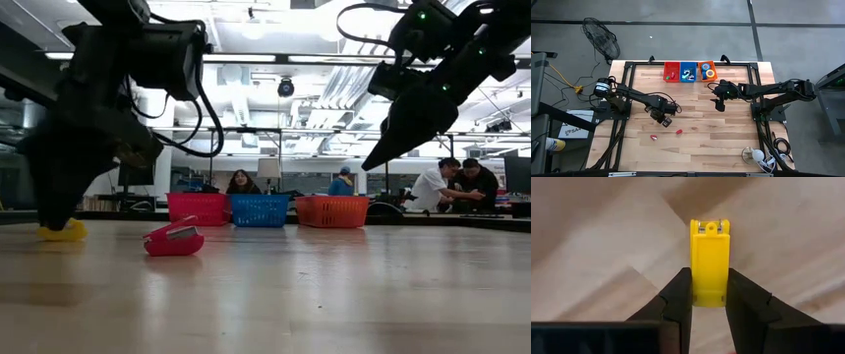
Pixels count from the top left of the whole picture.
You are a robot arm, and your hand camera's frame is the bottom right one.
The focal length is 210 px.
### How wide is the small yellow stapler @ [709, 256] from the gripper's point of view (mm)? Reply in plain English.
The small yellow stapler @ [709, 256] is roughly 17 mm across.

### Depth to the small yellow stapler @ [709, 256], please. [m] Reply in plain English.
Relative to the camera, the small yellow stapler @ [709, 256] sits at a depth of 0.091 m.

